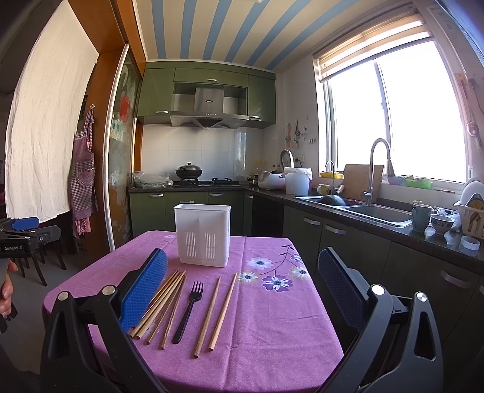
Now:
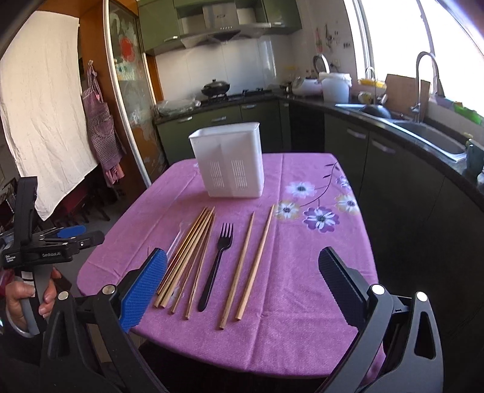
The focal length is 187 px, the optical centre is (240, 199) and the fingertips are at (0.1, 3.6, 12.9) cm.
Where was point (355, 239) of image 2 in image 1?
[307, 296]
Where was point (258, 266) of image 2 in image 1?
[225, 313]
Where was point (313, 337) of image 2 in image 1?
[279, 362]
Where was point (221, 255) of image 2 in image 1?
[193, 305]
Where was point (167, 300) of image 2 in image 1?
[143, 333]
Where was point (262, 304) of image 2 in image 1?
[230, 339]
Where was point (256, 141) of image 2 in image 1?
[227, 221]
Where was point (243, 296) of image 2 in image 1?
[214, 333]
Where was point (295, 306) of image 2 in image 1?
[260, 340]
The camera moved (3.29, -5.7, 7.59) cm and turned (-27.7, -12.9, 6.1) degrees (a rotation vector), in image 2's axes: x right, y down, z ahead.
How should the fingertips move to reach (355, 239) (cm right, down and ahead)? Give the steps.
Match in image 1: (307, 296)
Lens distortion: too large to triangulate
Depth by eye ≈ 27.4 cm
Right of the camera ≈ 20.0 cm
Down from the camera ≈ 6.9 cm
Offset = (right, down, depth) - fingertips = (20.0, 6.9, 27.4) - (0.1, 3.6, 12.9) = (19.9, 3.3, 14.5) cm
Would closing now pinch that exact spot? no
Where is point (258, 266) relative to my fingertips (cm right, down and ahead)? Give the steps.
Match in image 1: (225, 313)
Lens distortion: too large to triangulate
Depth by eye ≈ 27.5 cm
Right of the camera ≈ 2.9 cm
Down from the camera ≈ 10.3 cm
Offset = (right, down, depth) - fingertips = (2.9, 10.3, 27.5) - (0.1, 3.6, 12.9) = (2.8, 6.7, 14.6) cm
Would closing now pinch that exact spot? no
